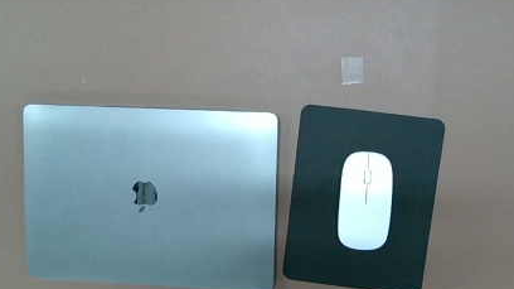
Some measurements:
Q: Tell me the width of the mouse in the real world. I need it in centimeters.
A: 5.9 cm.
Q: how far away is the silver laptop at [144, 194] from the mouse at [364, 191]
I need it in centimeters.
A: 25.5 cm.
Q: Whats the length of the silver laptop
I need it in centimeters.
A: 30.1 cm.
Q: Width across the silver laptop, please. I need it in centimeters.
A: 20.7 cm.
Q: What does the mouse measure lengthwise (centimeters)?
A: 11.4 cm.
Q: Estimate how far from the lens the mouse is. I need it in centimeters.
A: 55.9 cm.
